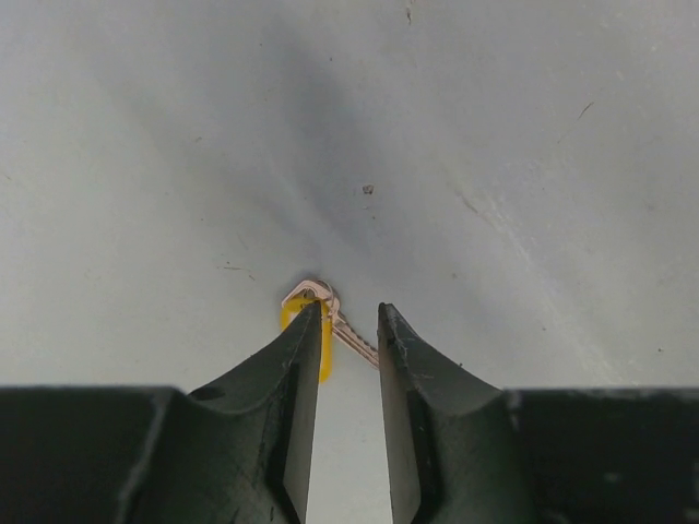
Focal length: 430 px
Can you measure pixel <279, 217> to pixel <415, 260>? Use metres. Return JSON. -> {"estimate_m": 0.057}
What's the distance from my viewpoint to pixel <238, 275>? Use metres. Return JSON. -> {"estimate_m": 0.188}
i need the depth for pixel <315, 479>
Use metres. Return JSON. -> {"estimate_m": 0.239}
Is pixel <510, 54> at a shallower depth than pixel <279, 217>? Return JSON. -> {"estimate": true}
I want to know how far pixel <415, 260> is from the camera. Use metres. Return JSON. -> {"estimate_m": 0.167}
